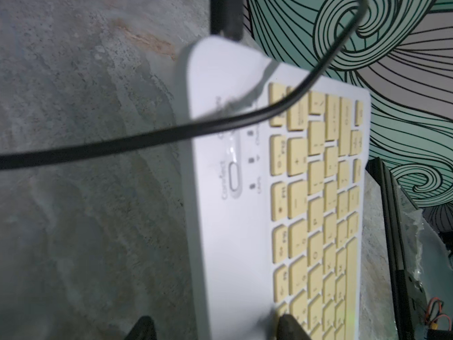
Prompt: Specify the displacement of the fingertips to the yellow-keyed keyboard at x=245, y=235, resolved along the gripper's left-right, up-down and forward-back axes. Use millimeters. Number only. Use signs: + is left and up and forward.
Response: -10, +45, -3

